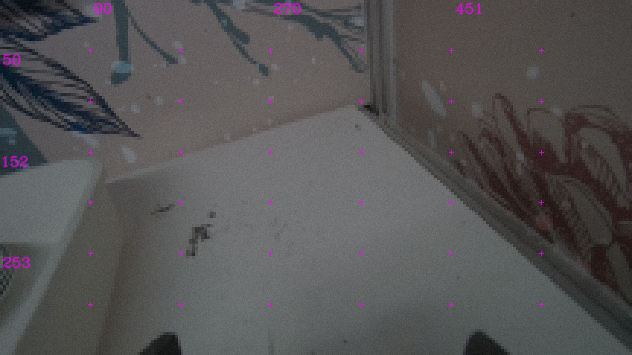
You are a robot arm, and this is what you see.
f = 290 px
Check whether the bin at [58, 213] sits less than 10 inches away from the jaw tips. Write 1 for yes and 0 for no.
0
